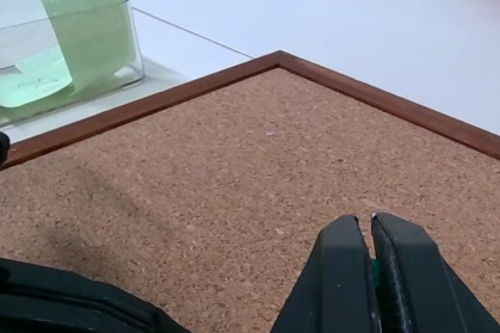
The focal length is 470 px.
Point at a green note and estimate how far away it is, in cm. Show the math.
Location: (87, 8)
Endpoints: (58, 39), (128, 13)
Apparent span = √((128 − 58)² + (39 − 13)²) = 75 px
Actual span ≈ 4.9 cm
Depth = focal length × actual span / apparent span = 470 × 4.9 / 75 = 30.7 cm
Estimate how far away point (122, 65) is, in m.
0.321
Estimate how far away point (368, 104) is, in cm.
27.6
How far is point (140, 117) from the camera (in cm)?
26.8
